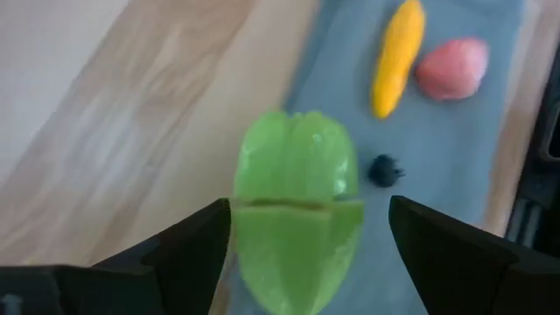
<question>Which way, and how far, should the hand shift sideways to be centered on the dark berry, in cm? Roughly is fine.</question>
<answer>4 cm to the right</answer>
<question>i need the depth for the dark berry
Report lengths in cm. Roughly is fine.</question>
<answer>13 cm</answer>
